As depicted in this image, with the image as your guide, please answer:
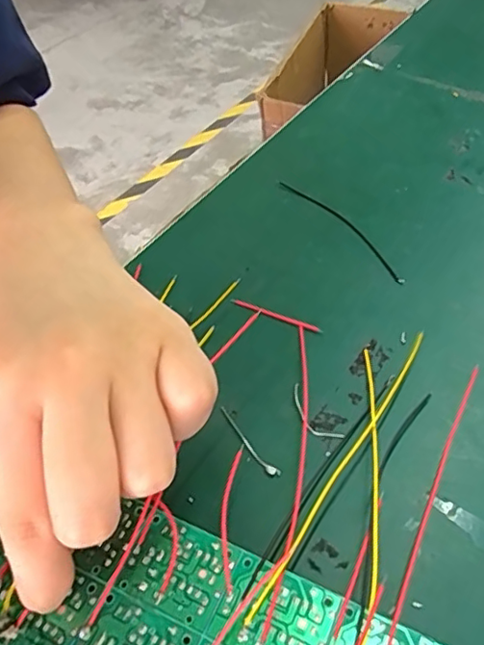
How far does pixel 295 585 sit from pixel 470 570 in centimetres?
6.1

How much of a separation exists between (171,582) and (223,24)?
2459 mm

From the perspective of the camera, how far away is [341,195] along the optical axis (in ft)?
1.052

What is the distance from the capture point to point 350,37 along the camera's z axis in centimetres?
108.9

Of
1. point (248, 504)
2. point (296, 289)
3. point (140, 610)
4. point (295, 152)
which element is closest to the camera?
point (140, 610)

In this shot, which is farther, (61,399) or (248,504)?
(248,504)

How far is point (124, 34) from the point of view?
7.296 ft

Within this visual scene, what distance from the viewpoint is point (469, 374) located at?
237 mm

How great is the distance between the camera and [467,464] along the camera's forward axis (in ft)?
0.703

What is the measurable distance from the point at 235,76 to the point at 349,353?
191.9cm

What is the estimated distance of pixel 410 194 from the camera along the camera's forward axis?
0.314 metres

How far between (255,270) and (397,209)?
0.093m

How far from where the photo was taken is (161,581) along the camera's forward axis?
0.193 metres

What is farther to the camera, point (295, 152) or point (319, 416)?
point (295, 152)

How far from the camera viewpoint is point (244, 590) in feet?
0.615

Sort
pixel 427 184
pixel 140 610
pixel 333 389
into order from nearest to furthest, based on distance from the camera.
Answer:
pixel 140 610, pixel 333 389, pixel 427 184

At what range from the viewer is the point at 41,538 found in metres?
0.168

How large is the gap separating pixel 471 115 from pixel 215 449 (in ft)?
0.927

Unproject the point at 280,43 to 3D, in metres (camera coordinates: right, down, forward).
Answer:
(0.155, -1.113, 2.122)

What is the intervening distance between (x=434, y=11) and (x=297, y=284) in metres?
0.368

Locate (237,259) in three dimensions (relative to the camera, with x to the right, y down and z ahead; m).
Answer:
(-0.001, -0.034, 0.290)

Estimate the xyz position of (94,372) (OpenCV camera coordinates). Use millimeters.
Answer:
(-40, 13, 164)

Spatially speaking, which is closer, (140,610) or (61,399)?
(61,399)
